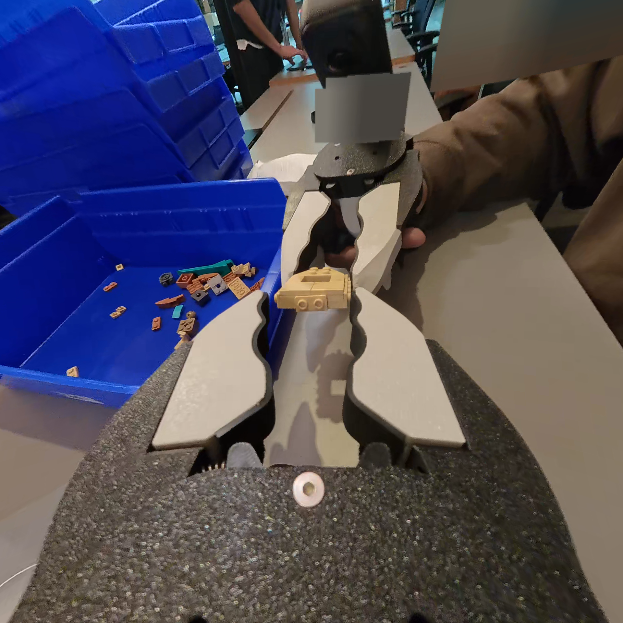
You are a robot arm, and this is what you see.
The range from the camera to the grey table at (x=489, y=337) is 21.9 centimeters.
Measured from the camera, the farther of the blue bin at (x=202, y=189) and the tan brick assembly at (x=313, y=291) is the blue bin.
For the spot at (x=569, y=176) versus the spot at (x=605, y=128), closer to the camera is the spot at (x=605, y=128).
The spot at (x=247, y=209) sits 27.1 centimeters from the camera.
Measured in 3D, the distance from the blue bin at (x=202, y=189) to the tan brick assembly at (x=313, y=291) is 21.3 centimeters.
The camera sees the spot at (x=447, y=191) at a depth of 28.6 centimeters.
